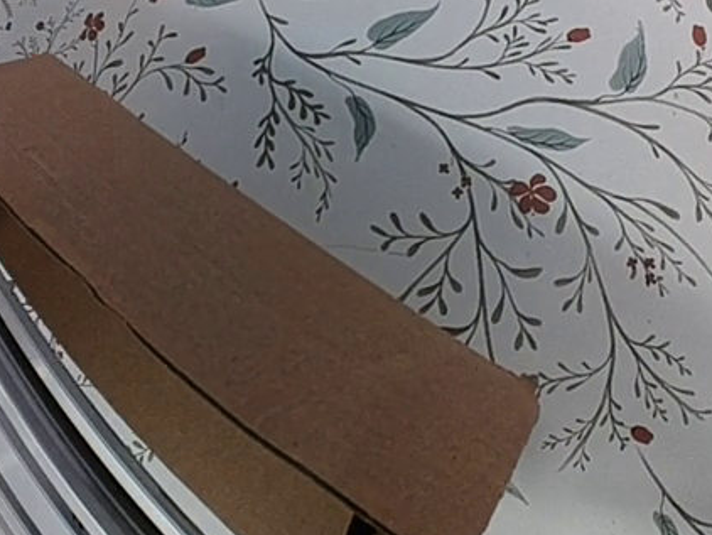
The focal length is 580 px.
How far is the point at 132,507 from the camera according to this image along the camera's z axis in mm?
237

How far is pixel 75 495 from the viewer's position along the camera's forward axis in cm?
23.9

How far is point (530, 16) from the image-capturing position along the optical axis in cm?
20.3

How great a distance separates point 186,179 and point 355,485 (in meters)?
0.090

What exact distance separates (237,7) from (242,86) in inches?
1.72

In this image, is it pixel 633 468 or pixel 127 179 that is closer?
pixel 127 179

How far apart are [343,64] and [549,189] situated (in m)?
0.097

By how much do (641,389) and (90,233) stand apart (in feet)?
0.564

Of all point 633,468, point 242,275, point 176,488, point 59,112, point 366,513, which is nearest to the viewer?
point 366,513

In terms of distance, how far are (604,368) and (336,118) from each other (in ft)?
0.450

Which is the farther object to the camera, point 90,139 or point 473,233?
point 473,233

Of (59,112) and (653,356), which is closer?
(59,112)

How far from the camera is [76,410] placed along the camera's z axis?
0.808 ft

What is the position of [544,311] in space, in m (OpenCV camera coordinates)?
(0.064, 0.016, 0.189)

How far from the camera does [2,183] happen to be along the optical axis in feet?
0.387

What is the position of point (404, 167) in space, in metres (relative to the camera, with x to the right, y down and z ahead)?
(0.018, -0.037, 0.211)

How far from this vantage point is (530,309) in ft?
0.625

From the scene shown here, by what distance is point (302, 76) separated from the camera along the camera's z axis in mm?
229

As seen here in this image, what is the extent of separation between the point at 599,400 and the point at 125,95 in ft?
0.809

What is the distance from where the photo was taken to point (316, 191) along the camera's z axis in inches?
8.66

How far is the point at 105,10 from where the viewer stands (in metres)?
0.274

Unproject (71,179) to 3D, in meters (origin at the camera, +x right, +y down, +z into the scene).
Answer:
(-0.070, -0.020, 0.128)

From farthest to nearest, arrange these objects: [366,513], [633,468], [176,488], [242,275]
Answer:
1. [176,488]
2. [633,468]
3. [242,275]
4. [366,513]
